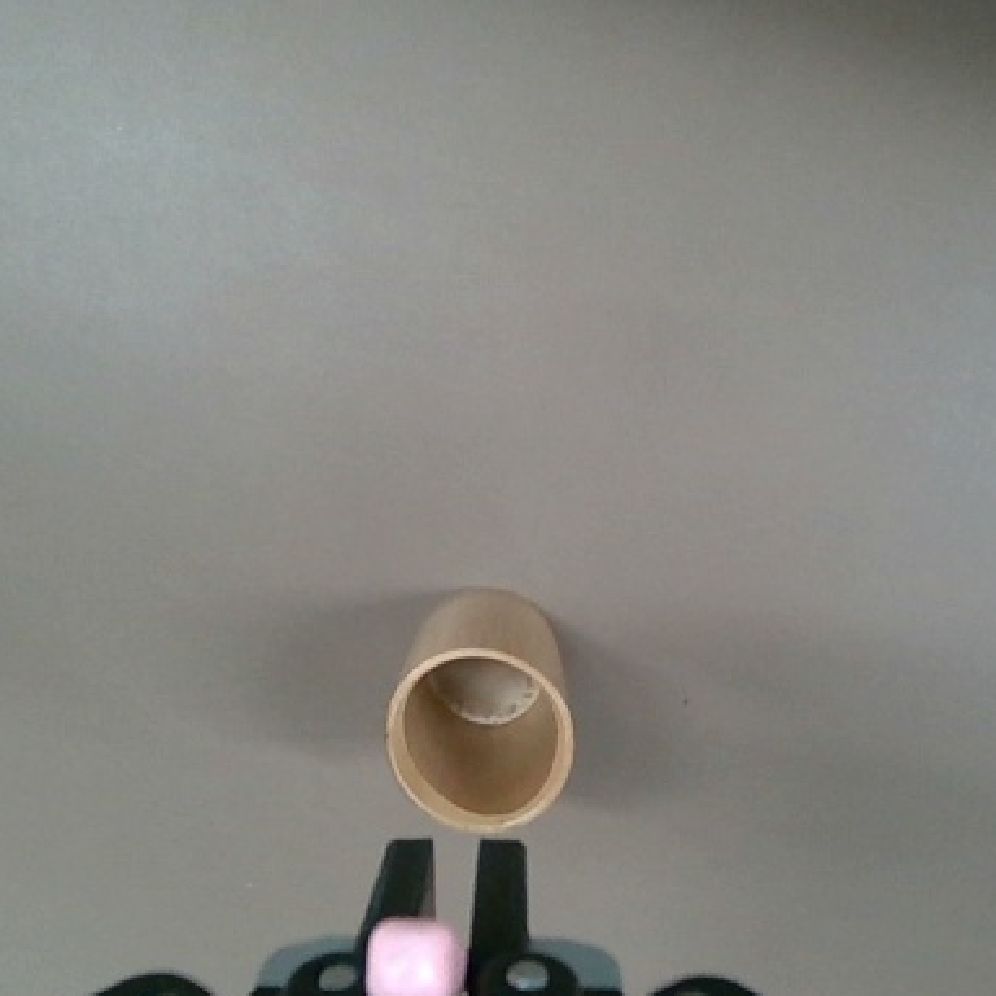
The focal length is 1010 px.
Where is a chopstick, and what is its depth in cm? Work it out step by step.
Pixel: (413, 963)
Opposite edges: (364, 967), (465, 967)
Size in pixels = 465 - 364 = 101 px
Physical size ≈ 1.2 cm
Distance from the camera = focal length × physical size / size in pixels = 1010 × 1.2 / 101 = 12.0 cm
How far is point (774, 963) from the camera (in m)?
0.571
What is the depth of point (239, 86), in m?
0.491
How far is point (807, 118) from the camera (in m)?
0.496
